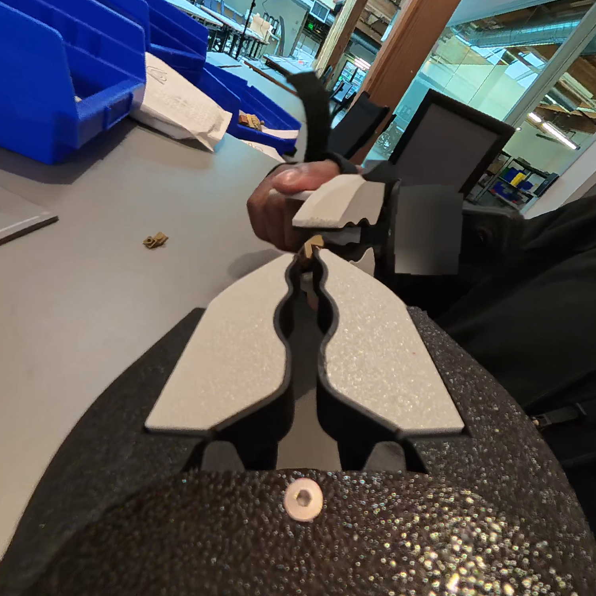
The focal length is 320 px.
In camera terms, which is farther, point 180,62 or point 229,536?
point 180,62

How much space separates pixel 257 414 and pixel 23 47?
293mm

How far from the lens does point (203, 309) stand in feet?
0.312

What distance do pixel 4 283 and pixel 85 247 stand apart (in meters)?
0.055

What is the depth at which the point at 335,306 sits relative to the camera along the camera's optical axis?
0.310 ft

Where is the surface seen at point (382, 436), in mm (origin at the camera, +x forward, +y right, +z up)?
(64, 17, -27)

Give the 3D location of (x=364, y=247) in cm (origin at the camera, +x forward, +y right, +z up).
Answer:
(19.7, 4.2, 3.2)

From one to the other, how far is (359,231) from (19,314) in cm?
20.4

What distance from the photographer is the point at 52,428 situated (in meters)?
0.145

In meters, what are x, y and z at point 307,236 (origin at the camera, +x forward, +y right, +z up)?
(0.234, 0.008, 0.047)

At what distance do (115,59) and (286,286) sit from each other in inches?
17.48

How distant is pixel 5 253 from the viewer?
0.194m

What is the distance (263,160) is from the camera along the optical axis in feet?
1.828

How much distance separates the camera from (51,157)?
0.874ft

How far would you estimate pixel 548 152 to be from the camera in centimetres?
398.5

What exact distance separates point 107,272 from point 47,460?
0.392 ft

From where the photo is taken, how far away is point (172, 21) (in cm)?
62.9

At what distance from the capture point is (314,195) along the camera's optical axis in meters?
0.156

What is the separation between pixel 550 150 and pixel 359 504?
5485 mm
